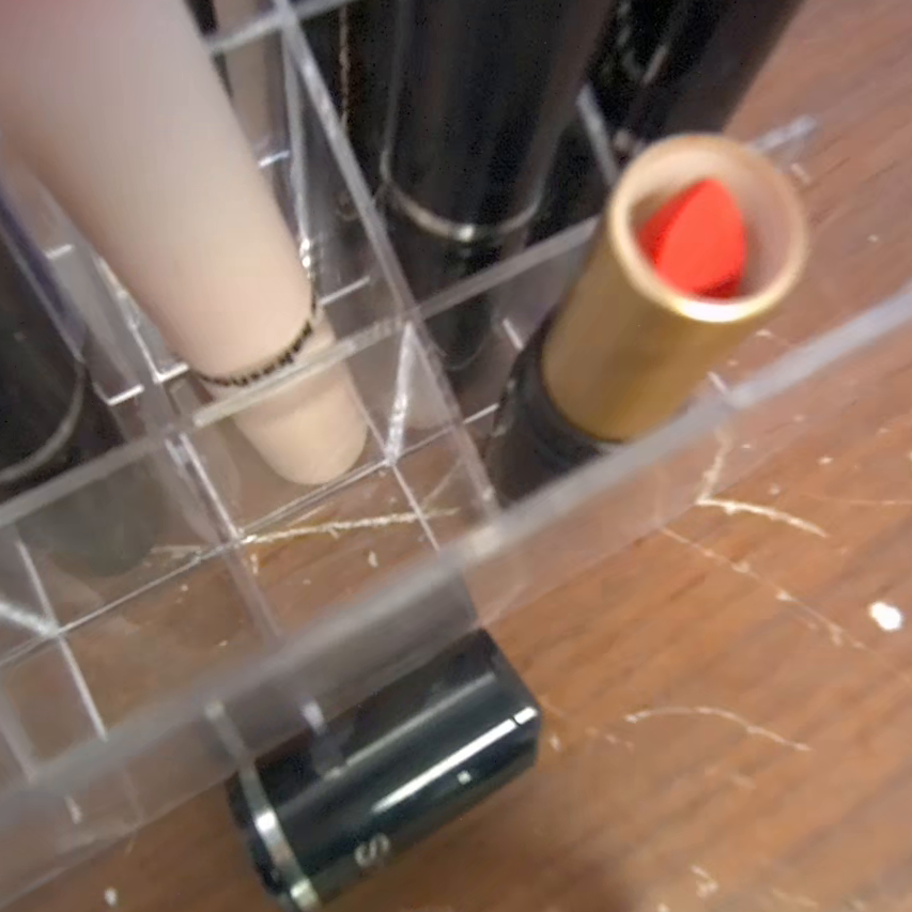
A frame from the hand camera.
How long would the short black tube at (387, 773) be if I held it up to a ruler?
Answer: Approximately 0.042 metres.
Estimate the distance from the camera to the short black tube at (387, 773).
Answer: Approximately 0.096 metres.
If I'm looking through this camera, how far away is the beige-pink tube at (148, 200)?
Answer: Approximately 0.068 metres.
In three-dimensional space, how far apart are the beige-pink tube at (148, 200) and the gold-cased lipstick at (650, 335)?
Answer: Approximately 0.048 metres.
